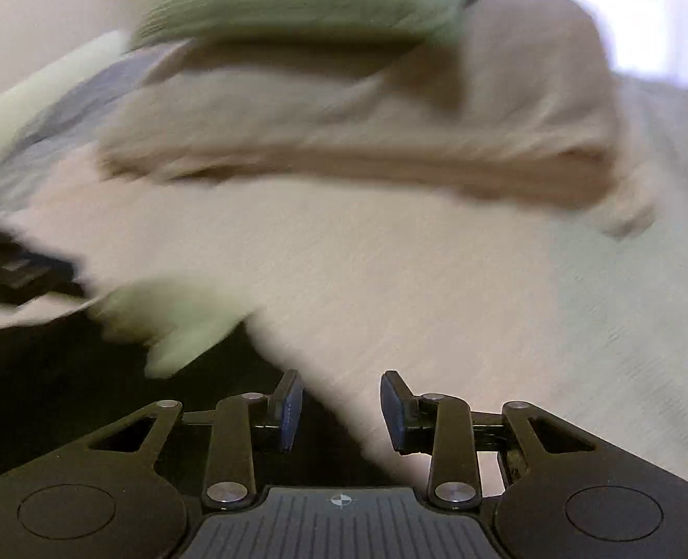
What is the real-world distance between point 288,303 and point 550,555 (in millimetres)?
242

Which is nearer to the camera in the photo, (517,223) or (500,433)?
(500,433)

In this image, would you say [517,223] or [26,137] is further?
[26,137]

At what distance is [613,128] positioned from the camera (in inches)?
8.98

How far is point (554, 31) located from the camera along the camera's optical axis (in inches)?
10.77

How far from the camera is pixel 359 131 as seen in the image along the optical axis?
34.9 cm

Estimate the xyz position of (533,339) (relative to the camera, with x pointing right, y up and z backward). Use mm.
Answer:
(118, -37, -220)

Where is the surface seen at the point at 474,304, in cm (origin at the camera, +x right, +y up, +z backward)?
(8.6, -1.7, -24.6)

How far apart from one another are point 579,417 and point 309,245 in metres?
0.232

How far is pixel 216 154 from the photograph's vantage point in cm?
40.9

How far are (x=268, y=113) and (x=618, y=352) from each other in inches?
15.18

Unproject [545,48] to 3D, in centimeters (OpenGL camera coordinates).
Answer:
(17.9, 20.5, -26.6)

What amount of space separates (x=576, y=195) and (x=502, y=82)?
0.111 m

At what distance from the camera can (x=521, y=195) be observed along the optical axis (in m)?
0.304

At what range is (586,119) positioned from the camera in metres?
0.238

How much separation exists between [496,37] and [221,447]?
0.365 metres

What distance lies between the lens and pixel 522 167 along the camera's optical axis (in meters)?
0.282

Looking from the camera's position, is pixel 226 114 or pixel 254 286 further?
pixel 226 114

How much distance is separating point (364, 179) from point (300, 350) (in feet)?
0.644

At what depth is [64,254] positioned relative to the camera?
0.368m

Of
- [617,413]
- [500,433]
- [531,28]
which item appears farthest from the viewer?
[531,28]

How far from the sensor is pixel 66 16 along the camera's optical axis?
70.7 centimetres

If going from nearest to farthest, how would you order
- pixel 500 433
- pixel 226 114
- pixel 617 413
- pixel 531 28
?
pixel 500 433 < pixel 617 413 < pixel 531 28 < pixel 226 114
